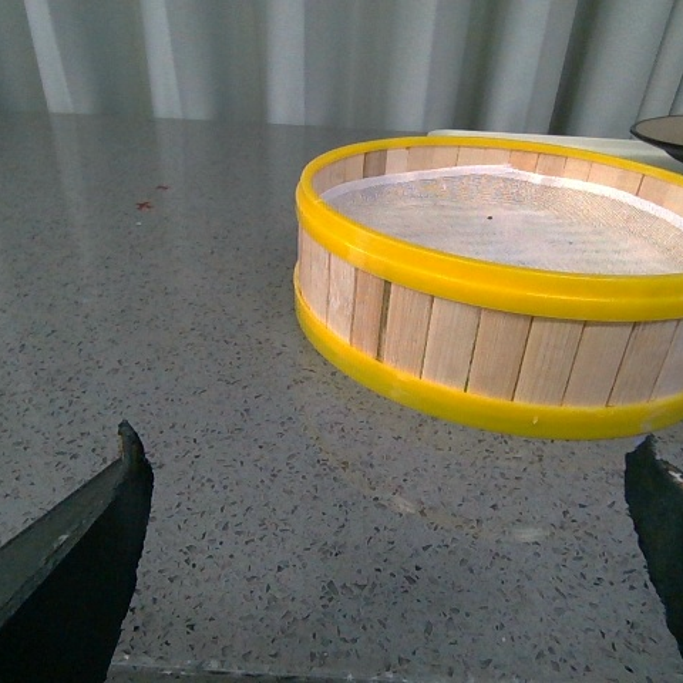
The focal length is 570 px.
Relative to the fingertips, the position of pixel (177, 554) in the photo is lower.
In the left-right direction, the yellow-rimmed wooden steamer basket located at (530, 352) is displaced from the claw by 6.1 cm to the right.
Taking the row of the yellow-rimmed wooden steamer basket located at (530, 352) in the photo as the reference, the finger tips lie below it.
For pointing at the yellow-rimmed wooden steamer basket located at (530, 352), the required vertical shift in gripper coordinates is down.
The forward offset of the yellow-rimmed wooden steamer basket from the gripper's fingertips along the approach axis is 9.5 cm.
